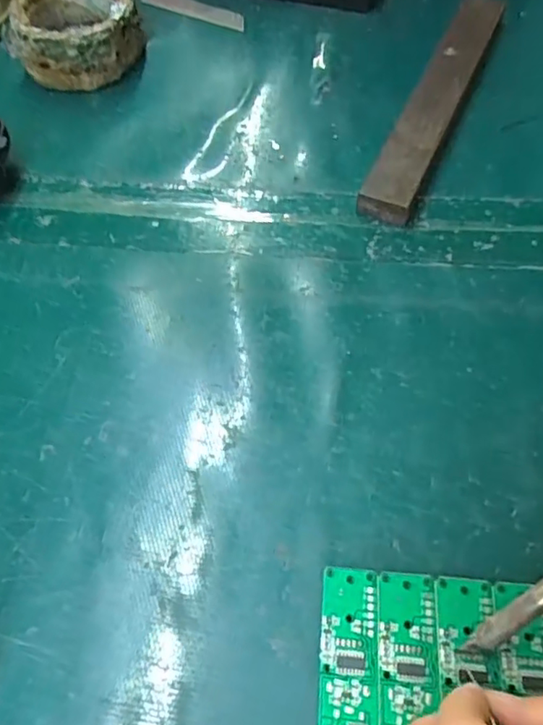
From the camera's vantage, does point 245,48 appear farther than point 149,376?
Yes

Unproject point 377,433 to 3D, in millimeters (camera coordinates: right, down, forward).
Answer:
(49, 33, 269)

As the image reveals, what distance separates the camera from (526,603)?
0.20 m

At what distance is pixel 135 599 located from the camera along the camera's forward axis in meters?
0.24

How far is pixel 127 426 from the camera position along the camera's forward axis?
0.28m

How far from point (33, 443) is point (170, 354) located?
78 mm

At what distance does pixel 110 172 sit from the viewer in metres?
0.35

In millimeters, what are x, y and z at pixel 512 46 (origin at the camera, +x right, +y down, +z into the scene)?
(173, -226, 411)

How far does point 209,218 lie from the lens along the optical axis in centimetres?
33.7

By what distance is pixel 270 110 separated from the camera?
376mm

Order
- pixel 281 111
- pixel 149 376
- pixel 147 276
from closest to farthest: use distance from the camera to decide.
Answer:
pixel 149 376, pixel 147 276, pixel 281 111

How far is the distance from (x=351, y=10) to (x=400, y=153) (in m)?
0.17

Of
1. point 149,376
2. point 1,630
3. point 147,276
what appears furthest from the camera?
point 147,276

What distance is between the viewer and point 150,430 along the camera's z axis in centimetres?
27.5

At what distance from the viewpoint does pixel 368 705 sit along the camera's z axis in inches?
8.17

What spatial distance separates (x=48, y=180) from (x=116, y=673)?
11.03 inches

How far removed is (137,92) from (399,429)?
290 mm

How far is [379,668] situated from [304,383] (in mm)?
125

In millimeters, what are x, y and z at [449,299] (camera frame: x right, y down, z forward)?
(92, -33, 300)

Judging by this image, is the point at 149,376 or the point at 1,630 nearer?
the point at 1,630

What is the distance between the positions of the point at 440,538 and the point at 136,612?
13.0 centimetres

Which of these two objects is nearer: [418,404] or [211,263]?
[418,404]

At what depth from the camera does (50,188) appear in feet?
1.15
